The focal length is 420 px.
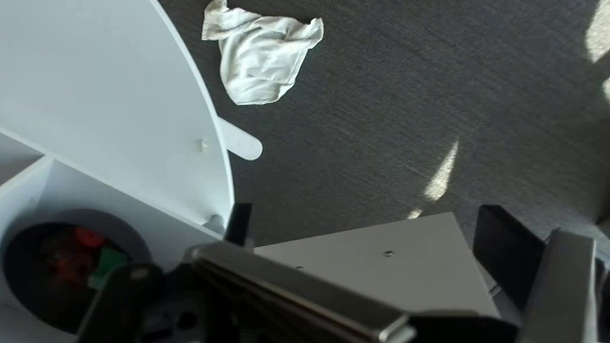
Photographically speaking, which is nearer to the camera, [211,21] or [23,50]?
[23,50]

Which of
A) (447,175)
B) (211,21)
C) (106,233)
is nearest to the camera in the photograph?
(106,233)

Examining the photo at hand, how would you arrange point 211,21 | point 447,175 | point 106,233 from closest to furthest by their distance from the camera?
point 106,233
point 211,21
point 447,175

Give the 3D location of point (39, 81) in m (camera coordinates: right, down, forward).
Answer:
(-0.328, -0.112, 0.501)

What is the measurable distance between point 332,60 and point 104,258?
0.90 meters

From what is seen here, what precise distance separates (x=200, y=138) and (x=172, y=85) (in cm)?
7.5

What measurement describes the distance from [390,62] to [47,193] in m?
0.97

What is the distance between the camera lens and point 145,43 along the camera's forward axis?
47.8 centimetres

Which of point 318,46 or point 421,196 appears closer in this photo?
point 318,46

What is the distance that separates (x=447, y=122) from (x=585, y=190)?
51.0 cm

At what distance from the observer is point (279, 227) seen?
1.52 meters

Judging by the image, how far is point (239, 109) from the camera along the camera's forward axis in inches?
51.46

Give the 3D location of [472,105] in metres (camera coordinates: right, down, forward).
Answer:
(0.497, -0.196, 1.258)

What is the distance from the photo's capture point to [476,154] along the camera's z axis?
1.33 m

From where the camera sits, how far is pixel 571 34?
1154 millimetres

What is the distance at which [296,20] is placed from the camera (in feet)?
3.84

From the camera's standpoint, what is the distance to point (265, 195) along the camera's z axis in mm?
1452

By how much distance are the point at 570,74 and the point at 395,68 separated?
487 millimetres

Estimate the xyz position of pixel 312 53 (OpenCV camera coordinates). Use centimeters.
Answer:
(2.2, -34.5, 121.1)

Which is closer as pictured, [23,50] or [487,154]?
[23,50]

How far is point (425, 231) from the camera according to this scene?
47.6cm

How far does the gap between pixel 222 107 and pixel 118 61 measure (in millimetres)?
825

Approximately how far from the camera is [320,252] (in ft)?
1.58
